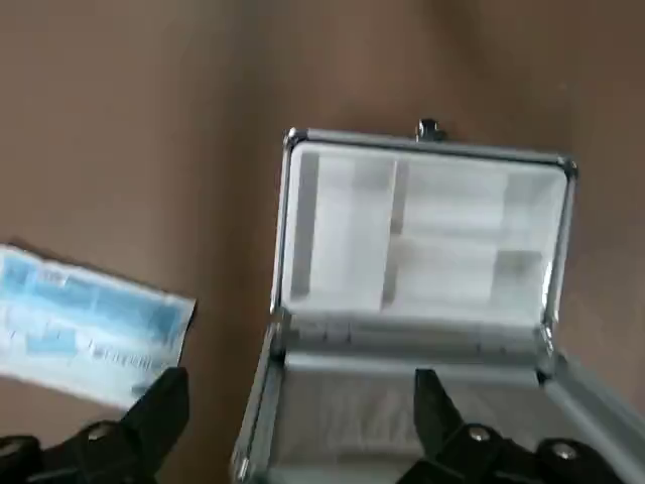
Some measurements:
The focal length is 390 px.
Along its longest axis, the white plastic compartment tray measures 0.236 metres.
For the white plastic compartment tray, the width is 0.144 metres.
